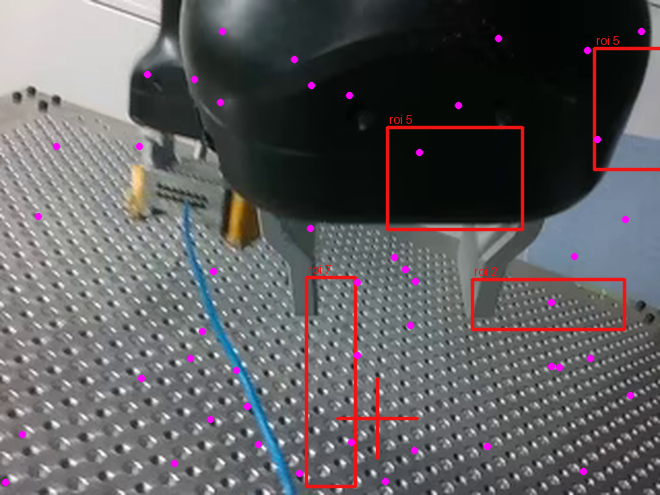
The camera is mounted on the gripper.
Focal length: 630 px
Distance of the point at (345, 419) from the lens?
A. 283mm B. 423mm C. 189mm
B
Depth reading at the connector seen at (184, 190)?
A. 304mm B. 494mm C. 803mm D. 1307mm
A
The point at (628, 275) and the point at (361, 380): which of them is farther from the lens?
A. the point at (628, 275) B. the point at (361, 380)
A
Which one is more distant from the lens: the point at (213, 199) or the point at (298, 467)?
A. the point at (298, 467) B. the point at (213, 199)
A
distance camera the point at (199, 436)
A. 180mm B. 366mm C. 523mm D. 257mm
B
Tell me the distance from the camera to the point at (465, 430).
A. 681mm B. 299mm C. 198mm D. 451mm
D
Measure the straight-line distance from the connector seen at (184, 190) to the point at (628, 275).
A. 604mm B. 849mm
B
